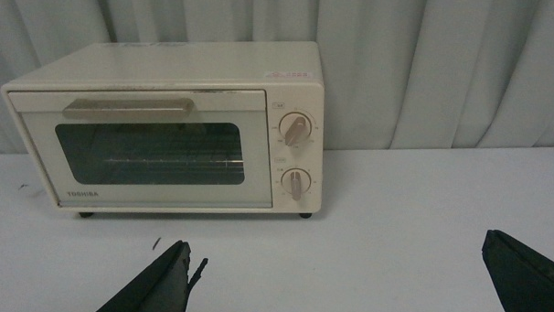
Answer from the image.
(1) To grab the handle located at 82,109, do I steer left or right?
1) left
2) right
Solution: 1
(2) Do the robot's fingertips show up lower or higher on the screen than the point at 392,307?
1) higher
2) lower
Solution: 1
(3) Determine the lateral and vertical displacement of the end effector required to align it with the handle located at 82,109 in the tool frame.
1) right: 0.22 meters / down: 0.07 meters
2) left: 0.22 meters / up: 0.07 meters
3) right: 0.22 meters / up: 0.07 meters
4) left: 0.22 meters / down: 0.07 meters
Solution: 4
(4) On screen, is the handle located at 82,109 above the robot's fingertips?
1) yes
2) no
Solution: 1
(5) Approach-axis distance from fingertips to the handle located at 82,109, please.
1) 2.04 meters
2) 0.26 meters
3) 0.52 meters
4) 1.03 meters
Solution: 2
